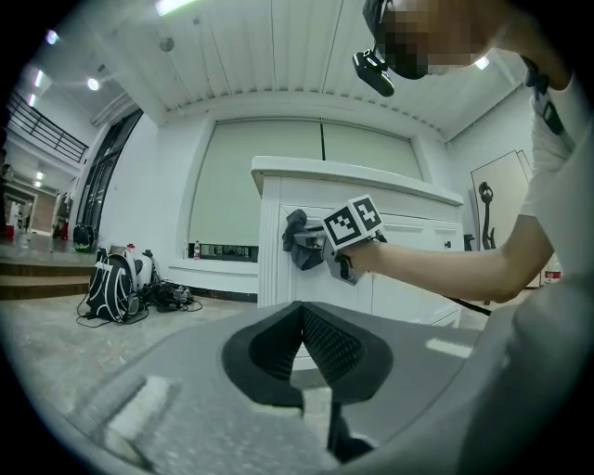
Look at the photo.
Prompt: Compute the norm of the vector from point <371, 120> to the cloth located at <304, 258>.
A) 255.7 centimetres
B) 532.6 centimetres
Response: A)

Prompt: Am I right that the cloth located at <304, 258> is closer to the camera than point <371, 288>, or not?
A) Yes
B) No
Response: A)

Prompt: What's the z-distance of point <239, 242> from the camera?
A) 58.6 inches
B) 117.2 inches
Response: A)

